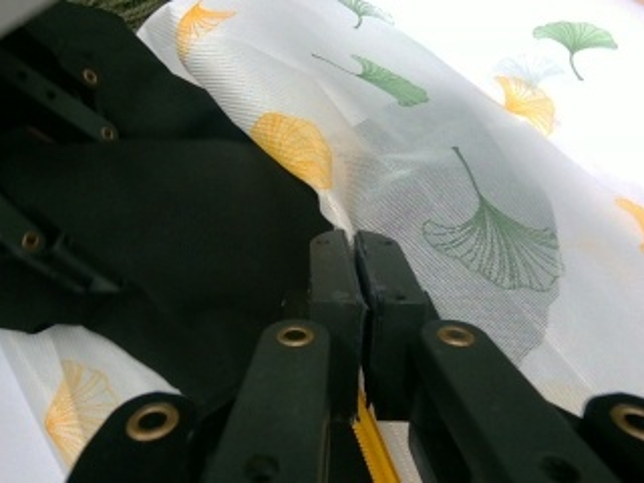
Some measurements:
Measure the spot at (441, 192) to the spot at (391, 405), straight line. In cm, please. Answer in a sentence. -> In the real scene, the spot at (441, 192) and the spot at (391, 405) are separated by 17.5 centimeters, point to point.
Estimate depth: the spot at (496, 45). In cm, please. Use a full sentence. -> The distance from the camera to the spot at (496, 45) comes out to 30.2 centimeters.
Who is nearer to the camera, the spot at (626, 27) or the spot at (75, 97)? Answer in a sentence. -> Between the spot at (626, 27) and the spot at (75, 97), the lens is nearest to the spot at (75, 97).
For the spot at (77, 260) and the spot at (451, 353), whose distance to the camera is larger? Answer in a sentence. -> In this photo, of the spot at (77, 260) and the spot at (451, 353), the more distant one is the spot at (77, 260).
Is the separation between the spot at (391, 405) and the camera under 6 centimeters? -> No
